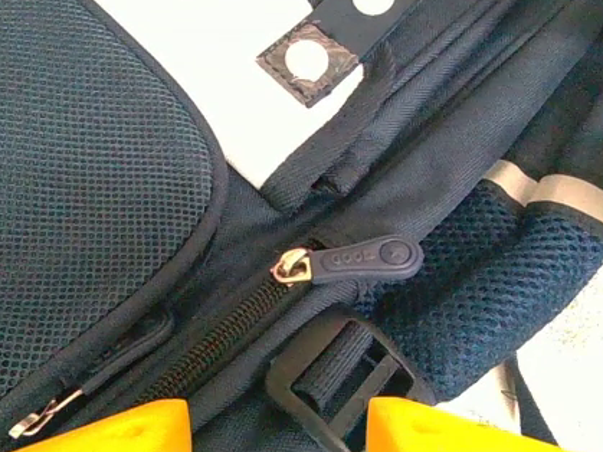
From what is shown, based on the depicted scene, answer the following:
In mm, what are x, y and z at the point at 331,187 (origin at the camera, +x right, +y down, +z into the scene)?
(9, -12, 178)

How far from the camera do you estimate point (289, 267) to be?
15.8 centimetres

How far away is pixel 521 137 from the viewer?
19.5cm

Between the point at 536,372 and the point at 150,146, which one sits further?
the point at 536,372

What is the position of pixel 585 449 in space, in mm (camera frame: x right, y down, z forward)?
(108, 85, 220)

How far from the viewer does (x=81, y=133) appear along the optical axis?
0.499 ft

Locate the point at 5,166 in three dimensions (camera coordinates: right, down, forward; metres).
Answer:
(-0.080, -0.016, 0.145)

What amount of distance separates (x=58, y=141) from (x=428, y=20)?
132 mm

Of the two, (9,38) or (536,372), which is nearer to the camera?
(9,38)

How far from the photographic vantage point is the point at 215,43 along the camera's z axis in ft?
0.607

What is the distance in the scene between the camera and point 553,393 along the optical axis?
224 mm

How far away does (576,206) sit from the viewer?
0.176m

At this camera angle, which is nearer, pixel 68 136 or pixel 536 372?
pixel 68 136

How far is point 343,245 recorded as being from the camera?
0.541ft

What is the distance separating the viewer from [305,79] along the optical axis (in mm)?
187

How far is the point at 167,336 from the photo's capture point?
0.149 m

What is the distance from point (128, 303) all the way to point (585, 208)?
13.7 centimetres

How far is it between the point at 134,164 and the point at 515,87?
0.130 metres

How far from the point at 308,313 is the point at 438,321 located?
0.131 feet

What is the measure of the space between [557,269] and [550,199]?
2.3 cm

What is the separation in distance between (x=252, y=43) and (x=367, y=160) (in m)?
0.055
